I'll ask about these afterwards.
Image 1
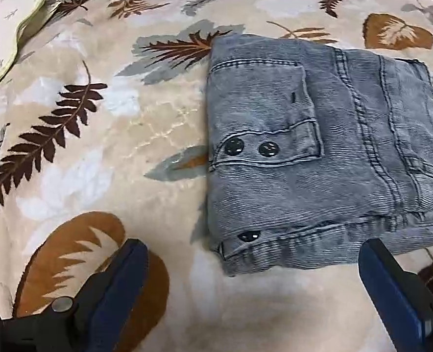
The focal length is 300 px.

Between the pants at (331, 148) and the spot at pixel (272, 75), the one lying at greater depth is the spot at pixel (272, 75).
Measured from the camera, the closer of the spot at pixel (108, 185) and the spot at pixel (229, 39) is the spot at pixel (108, 185).
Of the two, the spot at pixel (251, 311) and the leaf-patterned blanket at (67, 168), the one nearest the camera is the spot at pixel (251, 311).
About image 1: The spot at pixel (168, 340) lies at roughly 7 inches from the camera.
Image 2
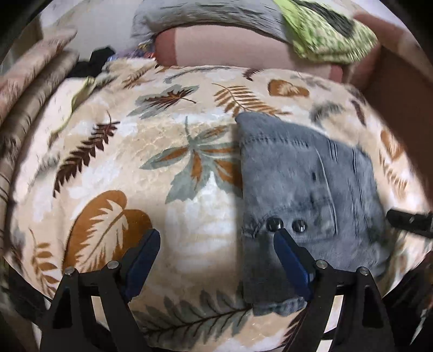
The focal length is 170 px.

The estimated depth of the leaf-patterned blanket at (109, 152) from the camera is 9 inches.
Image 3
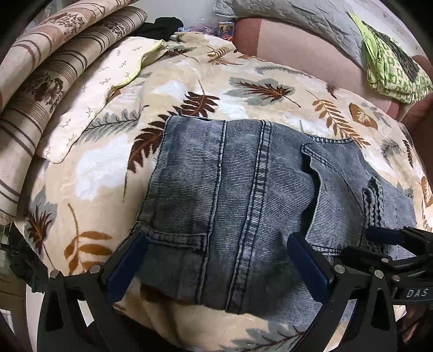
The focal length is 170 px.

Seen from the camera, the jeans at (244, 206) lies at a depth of 5 inches.
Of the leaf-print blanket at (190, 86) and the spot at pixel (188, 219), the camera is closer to the spot at pixel (188, 219).
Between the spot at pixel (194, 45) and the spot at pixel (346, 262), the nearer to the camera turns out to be the spot at pixel (346, 262).
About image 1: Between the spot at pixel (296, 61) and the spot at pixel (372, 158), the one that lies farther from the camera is the spot at pixel (296, 61).
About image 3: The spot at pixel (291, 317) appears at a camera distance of 3 inches.
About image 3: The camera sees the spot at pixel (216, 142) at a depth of 6 inches.
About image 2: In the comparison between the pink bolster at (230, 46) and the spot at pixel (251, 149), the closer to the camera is the spot at pixel (251, 149).
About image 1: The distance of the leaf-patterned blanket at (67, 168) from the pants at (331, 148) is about 9 inches.
